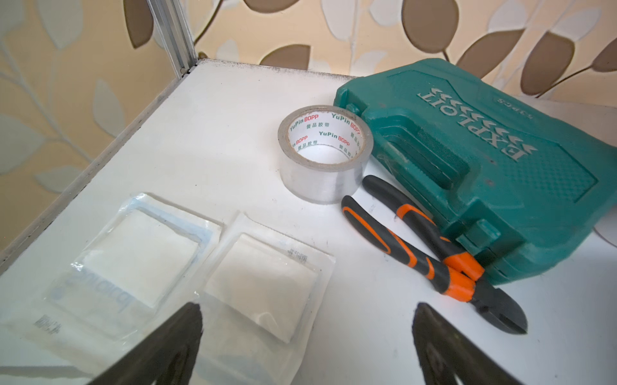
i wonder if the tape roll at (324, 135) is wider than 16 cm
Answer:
no
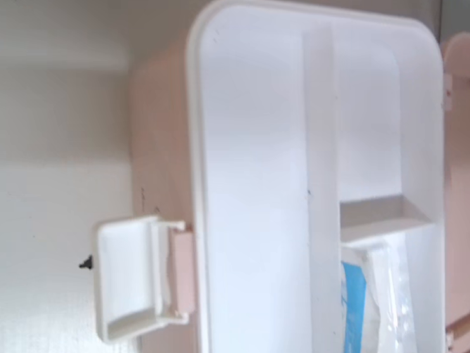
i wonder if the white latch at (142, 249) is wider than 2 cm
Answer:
yes
